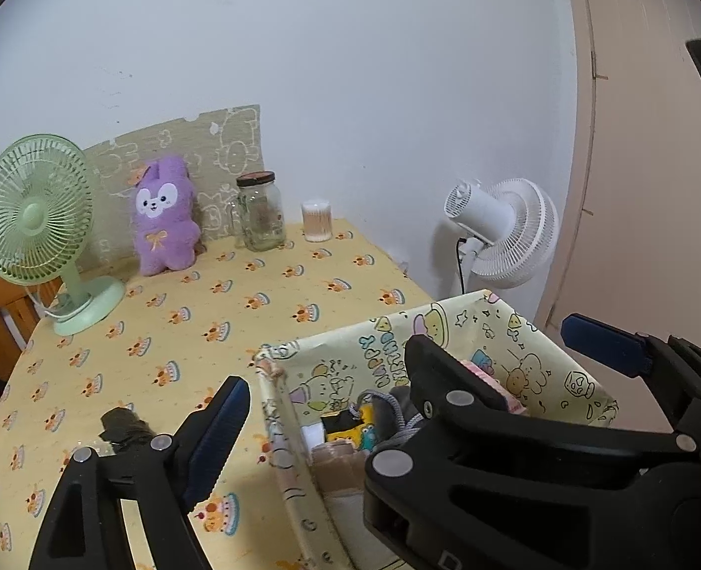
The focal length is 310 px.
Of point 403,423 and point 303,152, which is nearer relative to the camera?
point 403,423

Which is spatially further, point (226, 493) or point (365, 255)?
point (365, 255)

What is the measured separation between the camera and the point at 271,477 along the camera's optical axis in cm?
20.2

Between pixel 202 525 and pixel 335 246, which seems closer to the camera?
pixel 202 525

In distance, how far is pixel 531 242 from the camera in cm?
58.4

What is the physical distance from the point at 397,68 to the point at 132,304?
72.5 centimetres

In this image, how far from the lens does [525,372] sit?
0.659 feet

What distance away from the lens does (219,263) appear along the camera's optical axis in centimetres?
52.5

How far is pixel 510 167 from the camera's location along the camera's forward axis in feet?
2.67

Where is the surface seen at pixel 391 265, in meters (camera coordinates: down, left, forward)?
(-0.032, -0.067, 0.495)

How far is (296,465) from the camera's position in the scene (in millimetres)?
125

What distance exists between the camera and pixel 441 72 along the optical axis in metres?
0.61

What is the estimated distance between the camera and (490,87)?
2.170ft

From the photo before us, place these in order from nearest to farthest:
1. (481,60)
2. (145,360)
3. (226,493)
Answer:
(226,493), (145,360), (481,60)

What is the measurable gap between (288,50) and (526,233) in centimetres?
64.3

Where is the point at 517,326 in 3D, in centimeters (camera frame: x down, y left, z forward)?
(3.1, -12.8, 21.0)

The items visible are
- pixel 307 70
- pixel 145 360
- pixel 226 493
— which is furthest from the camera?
pixel 307 70

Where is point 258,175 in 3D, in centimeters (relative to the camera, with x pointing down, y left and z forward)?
(-20.0, 16.6, 51.6)

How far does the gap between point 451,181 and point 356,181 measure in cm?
27.9

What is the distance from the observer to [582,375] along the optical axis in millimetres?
154

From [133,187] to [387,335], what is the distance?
592mm

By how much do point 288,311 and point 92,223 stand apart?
51.7 cm

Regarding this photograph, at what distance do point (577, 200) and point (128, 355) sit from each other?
4.315 ft
